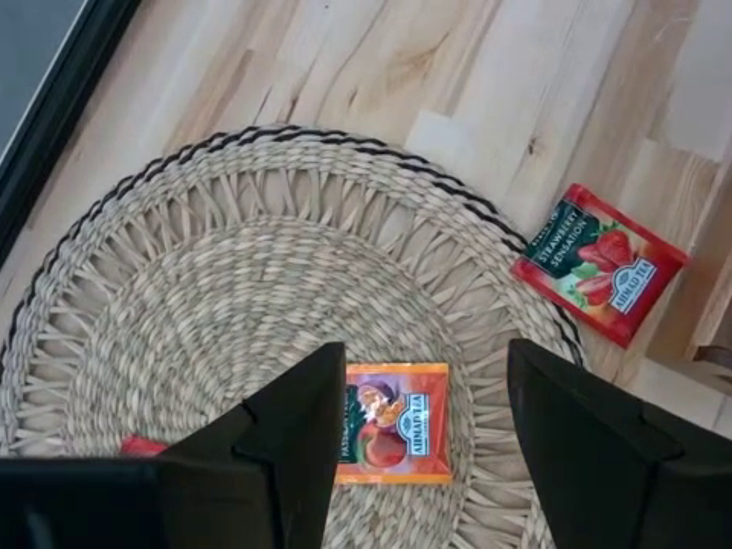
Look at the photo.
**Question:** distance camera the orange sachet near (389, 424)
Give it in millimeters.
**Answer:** 271 millimeters

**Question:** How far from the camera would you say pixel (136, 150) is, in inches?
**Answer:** 13.6 inches

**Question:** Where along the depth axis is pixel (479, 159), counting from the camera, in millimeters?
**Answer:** 300 millimeters

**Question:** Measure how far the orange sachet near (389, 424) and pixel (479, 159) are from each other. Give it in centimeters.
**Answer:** 16.6 centimeters

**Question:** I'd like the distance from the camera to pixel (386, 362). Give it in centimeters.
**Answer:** 28.3 centimeters

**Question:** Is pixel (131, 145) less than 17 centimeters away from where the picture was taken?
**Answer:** No

